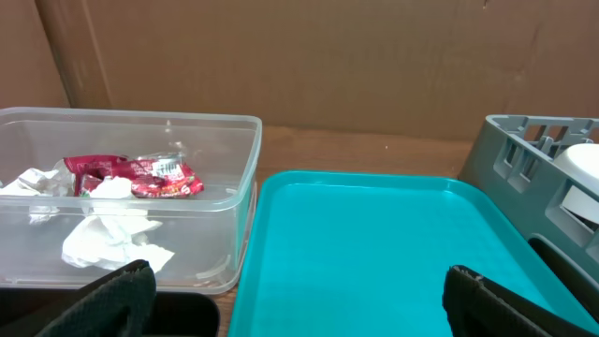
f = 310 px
Estimate the distance between the camera and the spot at pixel (474, 235).
[a] 36.2 cm
[b] 68.8 cm
-> a
Estimate the distance between the camera and the spot at pixel (57, 48).
[a] 28.2 cm
[b] 59.5 cm
[c] 13.4 cm
-> b
Estimate the distance between the camera and the spot at pixel (241, 42).
[a] 55.2 cm
[b] 16.4 cm
[c] 24.6 cm
[d] 36.9 cm
-> a
Estimate the distance between the camera and the spot at pixel (129, 268).
[a] 8.5 cm
[b] 12.7 cm
-> a
Estimate the distance between the camera and the spot at pixel (159, 105).
[a] 39.0 cm
[b] 63.1 cm
-> b
Estimate the distance between the camera and the spot at pixel (356, 314).
[a] 18.8 cm
[b] 26.8 cm
-> b
From where this photo was taken, how far away is the spot at pixel (194, 234)?
[a] 12.2 cm
[b] 24.0 cm
-> b
